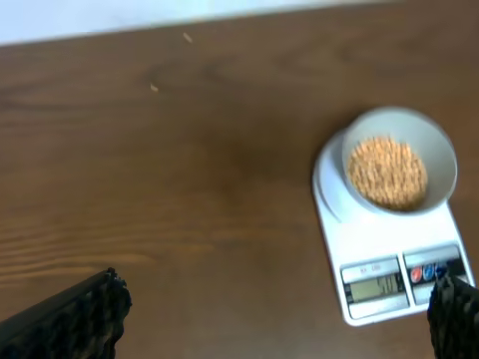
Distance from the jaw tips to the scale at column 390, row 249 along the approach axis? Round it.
To be level with the scale at column 390, row 249, the gripper must still advance 22 cm.

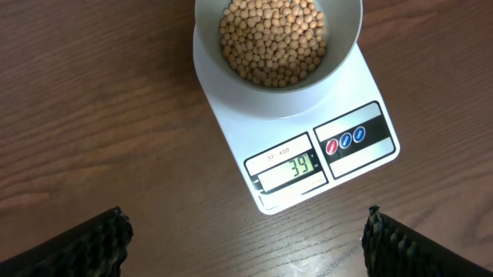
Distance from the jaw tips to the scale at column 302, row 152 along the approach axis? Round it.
To be level with the scale at column 302, row 152, the gripper must still advance 14 cm.

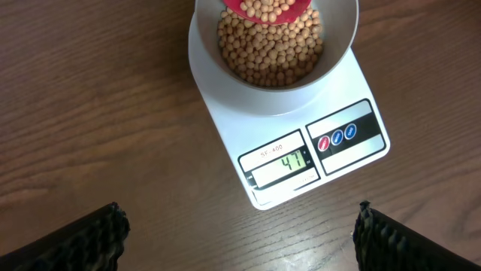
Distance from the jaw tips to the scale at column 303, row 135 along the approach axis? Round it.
To be level with the scale at column 303, row 135, the gripper must still advance 15 cm.

